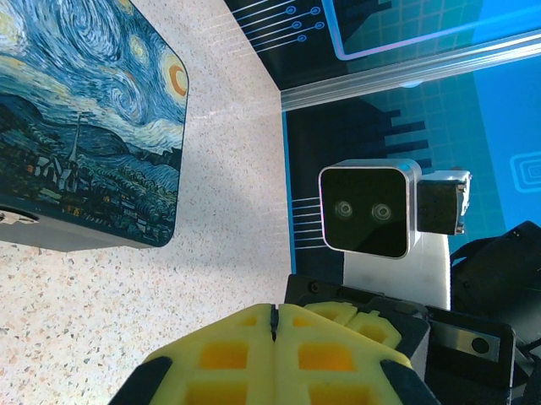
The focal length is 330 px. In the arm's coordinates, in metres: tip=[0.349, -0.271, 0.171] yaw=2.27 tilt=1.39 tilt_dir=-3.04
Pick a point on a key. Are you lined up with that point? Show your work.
Key: at (272, 321)
Spot straight below the gripper: left of the image
Offset right in the image ~ -0.016 m (as if seen from straight overhead; perspective puts the point's pixel right of the landing spot)
Offset up in the image ~ -0.002 m
Image right, in the arm's axes = (cos(yaw), sin(yaw)) = (cos(2.27), sin(2.27)) = (-0.644, 0.765)
Image up, in the arm's axes = (-sin(yaw), cos(yaw)) = (-0.765, -0.644)
Move = offset right * image right + offset up * image up = -0.016 * (-0.644, 0.765) + (-0.002) * (-0.765, -0.644) = (0.012, -0.011) m
Goal = tip + move = (0.349, -0.271) + (0.012, -0.011) = (0.361, -0.282) m
Distance to move = sqrt(0.012**2 + (-0.011)**2) = 0.016 m
Lined up (within 0.02 m)? 0.016 < 0.02, so yes
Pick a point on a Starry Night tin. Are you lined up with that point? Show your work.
Starry Night tin: at (85, 126)
Spot straight below the gripper: left of the image
Offset right in the image ~ -0.016 m (as if seen from straight overhead; perspective puts the point's pixel right of the landing spot)
Offset up in the image ~ 0.081 m
Image right, in the arm's axes = (cos(yaw), sin(yaw)) = (cos(2.27), sin(2.27)) = (-0.644, 0.765)
Image up, in the arm's axes = (-sin(yaw), cos(yaw)) = (-0.765, -0.644)
Move = offset right * image right + offset up * image up = -0.016 * (-0.644, 0.765) + 0.081 * (-0.765, -0.644) = (-0.052, -0.064) m
Goal = tip + move = (0.349, -0.271) + (-0.052, -0.064) = (0.297, -0.335) m
Distance to move = sqrt((-0.052)**2 + (-0.064)**2) = 0.082 m
Lined up (within 0.02 m)? 0.082 >= 0.02, so no
